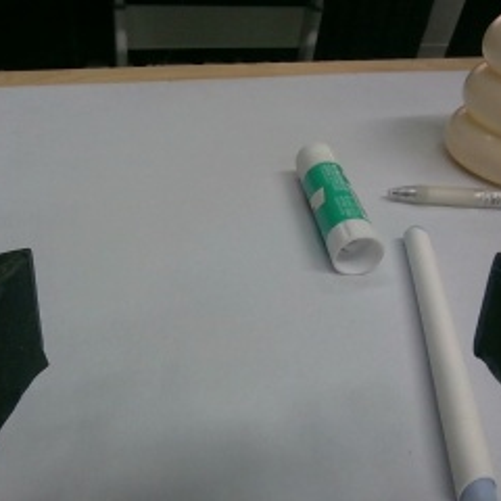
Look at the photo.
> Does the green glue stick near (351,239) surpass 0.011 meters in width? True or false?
True
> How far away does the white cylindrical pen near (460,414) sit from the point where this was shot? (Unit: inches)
6.3 inches
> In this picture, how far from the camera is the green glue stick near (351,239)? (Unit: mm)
214 millimeters
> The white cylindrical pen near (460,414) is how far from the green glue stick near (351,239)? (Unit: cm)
8.6 centimeters
